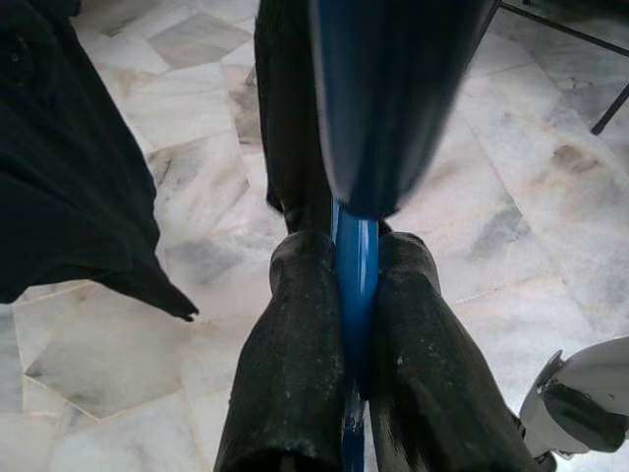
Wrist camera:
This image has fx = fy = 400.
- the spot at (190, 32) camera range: 116 cm
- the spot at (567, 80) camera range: 111 cm
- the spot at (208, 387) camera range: 77 cm
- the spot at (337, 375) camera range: 6 cm
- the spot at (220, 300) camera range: 84 cm
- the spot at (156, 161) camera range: 99 cm
